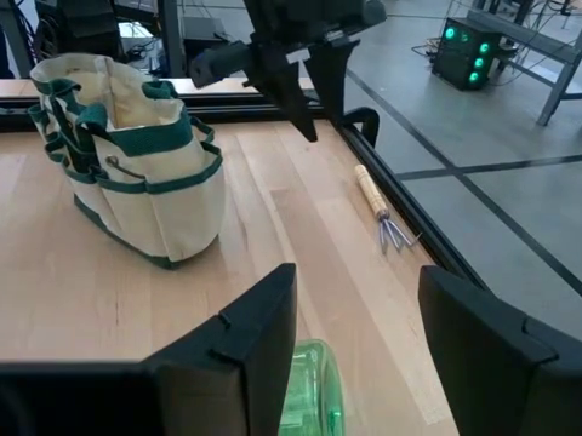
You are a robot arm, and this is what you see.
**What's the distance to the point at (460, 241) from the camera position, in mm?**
1747 mm

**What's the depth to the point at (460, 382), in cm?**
8 cm

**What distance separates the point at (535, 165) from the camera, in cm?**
235 cm

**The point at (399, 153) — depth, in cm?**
235 cm

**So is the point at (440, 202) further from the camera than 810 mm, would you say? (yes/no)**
yes

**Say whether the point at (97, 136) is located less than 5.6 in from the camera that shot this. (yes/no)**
no

